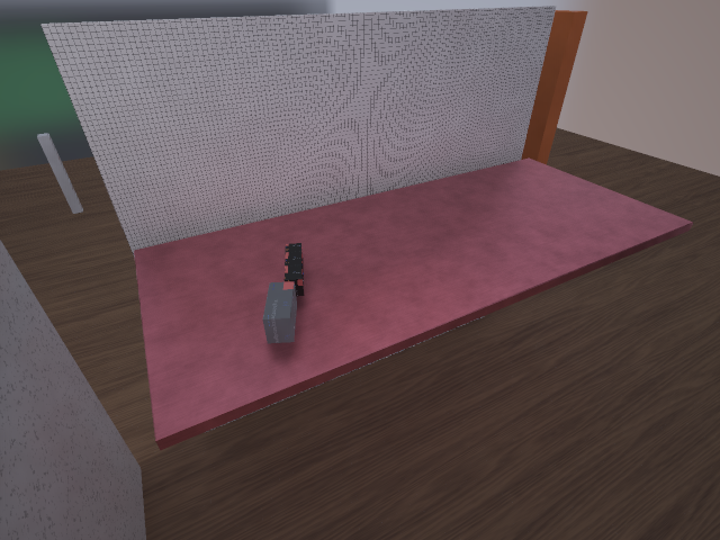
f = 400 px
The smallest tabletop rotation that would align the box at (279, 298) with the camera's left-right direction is 86 deg.
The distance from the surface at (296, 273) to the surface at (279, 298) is 10.8 centimeters.
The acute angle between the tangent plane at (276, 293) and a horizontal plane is 0 deg.
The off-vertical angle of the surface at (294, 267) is 90 deg.
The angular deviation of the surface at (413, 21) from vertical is 0 deg.
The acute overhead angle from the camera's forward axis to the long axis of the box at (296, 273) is 7 deg.
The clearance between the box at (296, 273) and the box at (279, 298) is 2.8 centimeters.
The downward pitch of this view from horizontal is 35 deg.
